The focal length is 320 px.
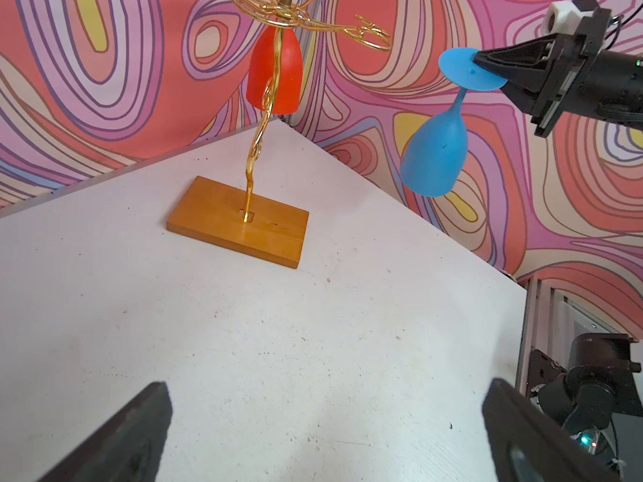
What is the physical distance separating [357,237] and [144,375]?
399mm

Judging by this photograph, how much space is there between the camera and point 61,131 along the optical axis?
0.47 meters

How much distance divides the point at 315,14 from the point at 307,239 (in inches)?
20.57

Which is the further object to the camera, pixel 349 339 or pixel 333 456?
pixel 349 339

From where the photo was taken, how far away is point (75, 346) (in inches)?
14.18

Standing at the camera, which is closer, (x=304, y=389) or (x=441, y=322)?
(x=304, y=389)

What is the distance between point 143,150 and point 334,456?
57.3 cm

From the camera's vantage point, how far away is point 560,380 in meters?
0.42

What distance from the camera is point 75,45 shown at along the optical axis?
422 mm

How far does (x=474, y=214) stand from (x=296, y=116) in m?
0.53

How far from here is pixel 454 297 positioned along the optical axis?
0.59 meters

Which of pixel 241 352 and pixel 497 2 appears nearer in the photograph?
pixel 241 352

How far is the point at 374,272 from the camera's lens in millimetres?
571

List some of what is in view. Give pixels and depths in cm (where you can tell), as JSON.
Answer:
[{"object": "blue wine glass", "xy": [436, 155]}, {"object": "rack", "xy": [234, 220], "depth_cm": 52.4}]

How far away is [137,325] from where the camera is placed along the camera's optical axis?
1.293 ft

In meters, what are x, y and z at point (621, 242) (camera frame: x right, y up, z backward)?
(0.560, 0.000, -0.589)

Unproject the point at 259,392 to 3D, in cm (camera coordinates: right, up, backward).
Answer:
(-7.4, -16.8, -38.7)

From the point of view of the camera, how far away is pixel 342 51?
720mm
